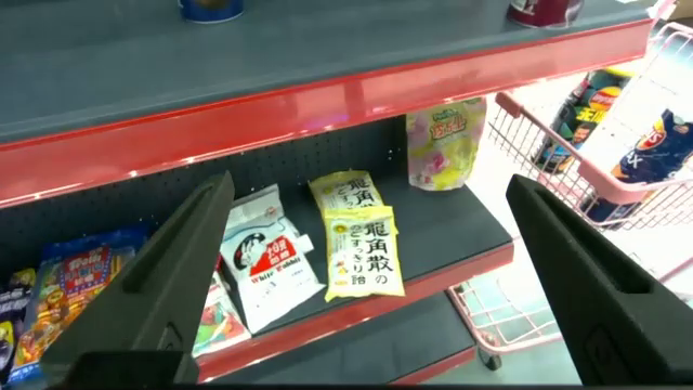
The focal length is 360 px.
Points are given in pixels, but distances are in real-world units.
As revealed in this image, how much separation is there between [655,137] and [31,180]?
0.688 metres

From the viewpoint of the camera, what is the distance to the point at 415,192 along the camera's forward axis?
0.751 m

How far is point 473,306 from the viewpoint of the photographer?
1079 millimetres

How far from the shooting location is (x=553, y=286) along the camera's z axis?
3.95 inches

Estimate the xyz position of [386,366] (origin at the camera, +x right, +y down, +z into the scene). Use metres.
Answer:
(0.101, 0.409, 0.880)

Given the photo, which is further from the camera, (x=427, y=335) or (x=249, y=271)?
(x=427, y=335)

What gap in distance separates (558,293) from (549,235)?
0.016 m

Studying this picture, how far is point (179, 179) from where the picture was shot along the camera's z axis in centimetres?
63.5

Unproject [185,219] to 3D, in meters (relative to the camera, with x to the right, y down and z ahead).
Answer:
(-0.046, 0.005, 0.102)

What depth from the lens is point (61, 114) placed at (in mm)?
250

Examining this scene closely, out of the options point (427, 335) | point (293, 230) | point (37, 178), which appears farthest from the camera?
point (427, 335)

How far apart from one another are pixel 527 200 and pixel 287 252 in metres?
0.522

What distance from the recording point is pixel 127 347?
0.066 metres

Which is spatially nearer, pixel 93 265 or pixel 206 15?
pixel 206 15

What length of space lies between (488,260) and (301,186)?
0.401m

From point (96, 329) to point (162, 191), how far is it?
2.096 ft

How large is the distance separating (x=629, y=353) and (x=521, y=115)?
67.1 centimetres

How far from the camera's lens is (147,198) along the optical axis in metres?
0.639

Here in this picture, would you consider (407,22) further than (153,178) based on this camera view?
No

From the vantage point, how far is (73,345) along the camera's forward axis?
0.066m

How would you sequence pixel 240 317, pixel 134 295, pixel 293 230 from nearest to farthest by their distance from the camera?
pixel 134 295 → pixel 240 317 → pixel 293 230

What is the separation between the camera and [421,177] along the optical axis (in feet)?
2.438

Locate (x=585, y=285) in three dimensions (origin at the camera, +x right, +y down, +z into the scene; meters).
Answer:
(0.059, 0.020, 0.086)
